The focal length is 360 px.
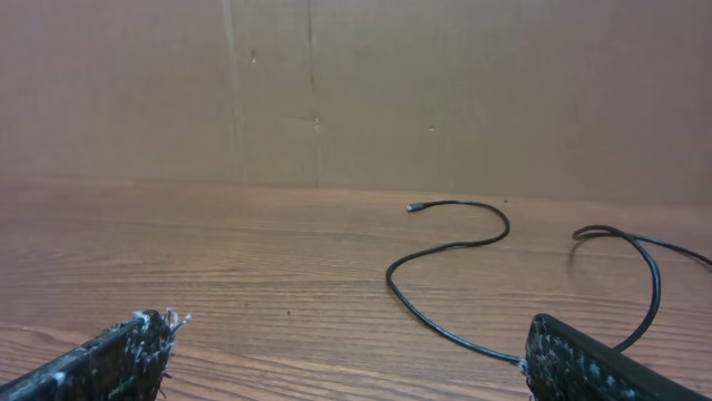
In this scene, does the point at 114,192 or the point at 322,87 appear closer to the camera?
the point at 322,87

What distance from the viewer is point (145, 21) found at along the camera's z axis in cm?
59.4

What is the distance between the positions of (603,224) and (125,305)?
618mm

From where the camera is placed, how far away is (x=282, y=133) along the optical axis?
632mm

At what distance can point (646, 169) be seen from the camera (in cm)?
55.5

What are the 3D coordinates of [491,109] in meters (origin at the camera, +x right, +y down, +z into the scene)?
(0.215, -0.138, 0.559)

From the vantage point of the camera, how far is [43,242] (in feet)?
1.656

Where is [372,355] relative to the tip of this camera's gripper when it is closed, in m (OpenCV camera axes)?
(0.017, 0.103, 0.221)

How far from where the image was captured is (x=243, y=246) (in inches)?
18.97

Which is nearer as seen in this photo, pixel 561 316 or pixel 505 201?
pixel 561 316

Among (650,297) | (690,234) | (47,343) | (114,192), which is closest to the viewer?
(47,343)

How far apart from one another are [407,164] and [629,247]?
32.8 centimetres

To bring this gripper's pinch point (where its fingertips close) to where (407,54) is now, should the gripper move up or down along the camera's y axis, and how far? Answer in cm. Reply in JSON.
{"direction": "up", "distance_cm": 25.5}

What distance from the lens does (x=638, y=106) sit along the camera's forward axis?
52.2 cm

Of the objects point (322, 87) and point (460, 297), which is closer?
point (460, 297)

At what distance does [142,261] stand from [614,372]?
50.5cm

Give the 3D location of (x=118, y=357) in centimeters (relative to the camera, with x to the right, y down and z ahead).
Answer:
(-4.8, 3.3, 7.3)

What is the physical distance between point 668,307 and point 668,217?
23.8cm

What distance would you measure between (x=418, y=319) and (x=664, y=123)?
1.597 ft

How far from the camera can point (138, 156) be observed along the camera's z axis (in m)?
0.701

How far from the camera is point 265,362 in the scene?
0.311m

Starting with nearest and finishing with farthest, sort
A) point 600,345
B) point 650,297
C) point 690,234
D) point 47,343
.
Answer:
point 600,345
point 47,343
point 650,297
point 690,234

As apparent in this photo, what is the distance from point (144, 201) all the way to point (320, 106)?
35.1cm

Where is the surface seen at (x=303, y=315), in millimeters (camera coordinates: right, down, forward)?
(-50, 117, 362)

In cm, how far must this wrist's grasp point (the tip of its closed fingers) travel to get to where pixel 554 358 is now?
4.9

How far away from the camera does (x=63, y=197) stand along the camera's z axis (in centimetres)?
64.8

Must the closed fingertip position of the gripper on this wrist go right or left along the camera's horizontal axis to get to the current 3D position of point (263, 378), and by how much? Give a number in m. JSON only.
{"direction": "left", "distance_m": 0.074}
